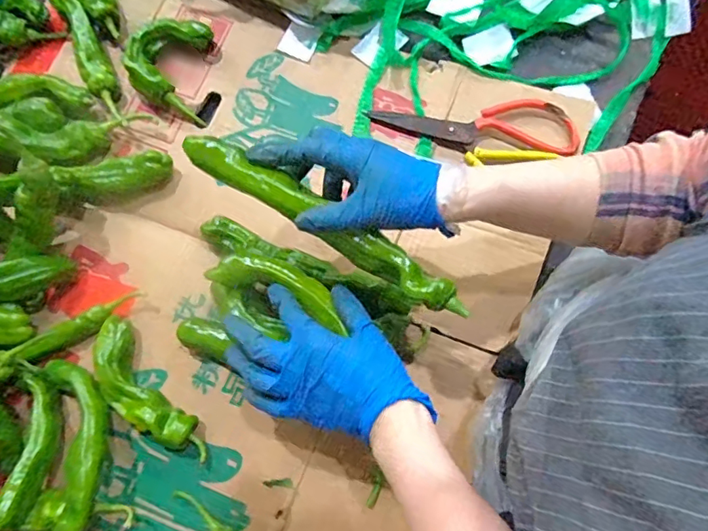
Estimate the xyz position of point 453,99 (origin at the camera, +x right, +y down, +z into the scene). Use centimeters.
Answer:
(10.9, -18.2, 56.6)

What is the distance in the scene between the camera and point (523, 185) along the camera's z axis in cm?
38.5

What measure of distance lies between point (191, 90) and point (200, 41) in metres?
0.057

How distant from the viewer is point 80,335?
0.521m

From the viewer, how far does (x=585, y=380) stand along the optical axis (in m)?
0.299

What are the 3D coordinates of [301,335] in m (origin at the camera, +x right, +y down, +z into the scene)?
(-0.042, 0.057, 0.412)

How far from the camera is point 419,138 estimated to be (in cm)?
55.9

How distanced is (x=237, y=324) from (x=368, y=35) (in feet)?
1.235

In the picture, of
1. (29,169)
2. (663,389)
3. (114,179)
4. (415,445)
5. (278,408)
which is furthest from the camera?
(114,179)

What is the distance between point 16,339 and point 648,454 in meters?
0.543

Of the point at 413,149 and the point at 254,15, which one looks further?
the point at 254,15

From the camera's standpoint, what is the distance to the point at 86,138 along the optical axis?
57.1cm

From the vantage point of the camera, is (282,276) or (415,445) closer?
(415,445)

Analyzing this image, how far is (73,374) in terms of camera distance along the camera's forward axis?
1.608 ft

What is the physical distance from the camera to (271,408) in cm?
42.1

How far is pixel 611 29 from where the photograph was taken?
1.905 ft

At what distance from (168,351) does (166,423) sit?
0.081 meters

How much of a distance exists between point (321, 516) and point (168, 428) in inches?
6.51

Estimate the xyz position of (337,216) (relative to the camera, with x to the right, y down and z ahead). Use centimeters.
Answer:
(-1.3, -3.7, 38.6)

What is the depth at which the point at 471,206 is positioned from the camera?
0.384 m

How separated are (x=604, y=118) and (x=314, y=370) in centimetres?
41.6

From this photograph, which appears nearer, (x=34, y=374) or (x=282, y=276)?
(x=282, y=276)

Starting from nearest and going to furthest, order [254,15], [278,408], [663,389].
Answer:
[663,389]
[278,408]
[254,15]
